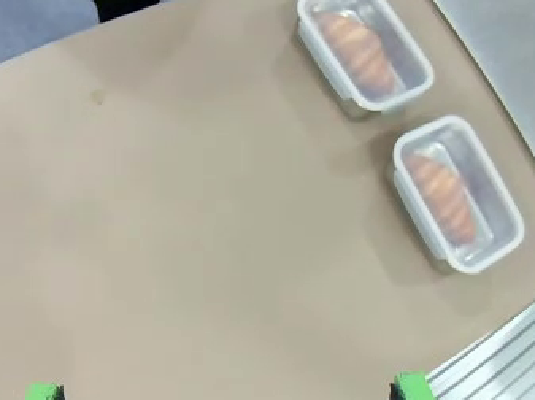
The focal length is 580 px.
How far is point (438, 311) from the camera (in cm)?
70.0
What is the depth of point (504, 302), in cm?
71.9
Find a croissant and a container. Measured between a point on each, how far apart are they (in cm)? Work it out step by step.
Croissant: pixel (442, 186), depth: about 70.6 cm
Container: pixel (364, 51), depth: about 77.4 cm
Difference in the image plane: about 21.4 cm
Depth difference = 77.4 - 70.6 = 6.8 cm
Distance = sqrt(difference in the image plane^2 + depth difference^2) = sqrt(21.4^2 + 6.8^2) = 22.5 cm
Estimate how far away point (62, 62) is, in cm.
70.3
